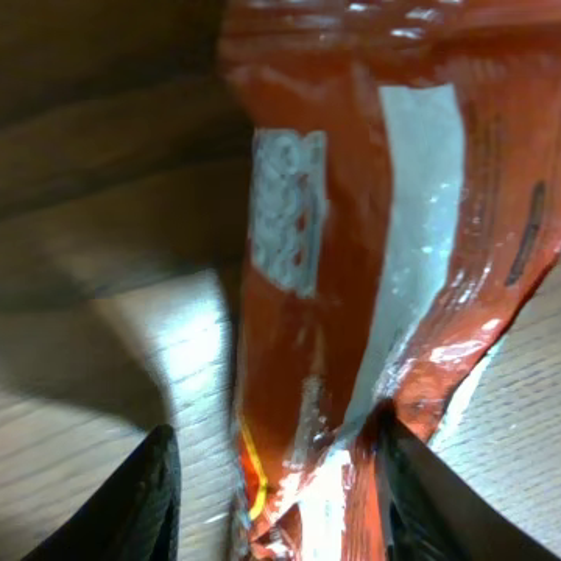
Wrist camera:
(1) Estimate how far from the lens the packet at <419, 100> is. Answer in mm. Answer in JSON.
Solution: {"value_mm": 66}
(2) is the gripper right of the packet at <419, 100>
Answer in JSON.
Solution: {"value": false}
